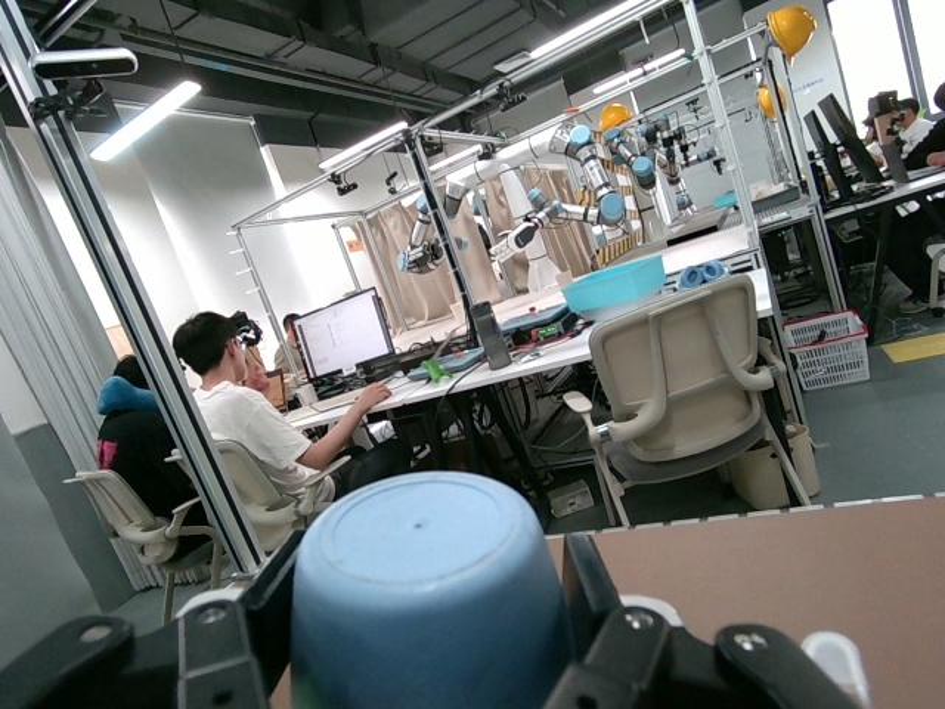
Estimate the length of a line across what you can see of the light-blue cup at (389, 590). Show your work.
True size ≈ 5.6 cm
Endpoints: (294, 590), (561, 590)
Size in the image = 561 - 294 = 267 px
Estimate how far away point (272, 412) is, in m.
1.79
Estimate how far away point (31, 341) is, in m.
2.95
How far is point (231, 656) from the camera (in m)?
0.09
